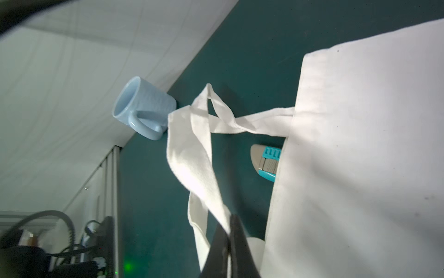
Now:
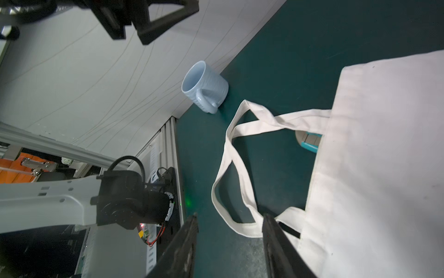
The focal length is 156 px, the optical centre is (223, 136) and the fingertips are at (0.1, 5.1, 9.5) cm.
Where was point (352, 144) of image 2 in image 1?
[320, 146]
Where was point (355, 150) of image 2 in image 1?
[324, 153]
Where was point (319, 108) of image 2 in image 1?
[282, 107]
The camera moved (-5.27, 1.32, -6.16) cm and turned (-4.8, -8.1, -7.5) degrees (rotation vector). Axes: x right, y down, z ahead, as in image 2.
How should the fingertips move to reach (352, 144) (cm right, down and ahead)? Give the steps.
Match in image 1: (320, 146)
Lens distortion: small
Corrected for the turn = (320, 146) rotated by (4.8, 8.1, 7.5) degrees = (351, 149)
Shift in y = 149 − 144 = 5 px, too small to triangulate
Depth by eye ≈ 19.5 cm
Right of the camera = (x − centre x) × depth / focal length = (352 − 223) × 19.5 / 156 = 16.1 cm
Down from the camera = (y − centre y) × depth / focal length = (144 − 136) × 19.5 / 156 = 1.0 cm
From the fingertips = (right, down, depth) − fingertips = (16.1, 1.0, 19.5) − (0.1, 5.1, 9.5) = (16.0, -4.1, 10.0) cm
Between the fingers? no
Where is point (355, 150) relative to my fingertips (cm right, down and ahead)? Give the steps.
Match in image 1: (324, 153)
Lens distortion: small
Corrected for the turn = (324, 153) rotated by (4.8, 8.1, 7.5) degrees = (355, 157)
Shift in y = 157 − 150 = 7 px, too small to triangulate
Depth by eye ≈ 19.2 cm
Right of the camera ≈ 16.2 cm
Down from the camera ≈ 1.5 cm
From the fingertips = (right, down, depth) − fingertips = (16.2, 1.5, 19.2) − (0.1, 5.1, 9.5) = (16.1, -3.6, 9.7) cm
Between the fingers? no
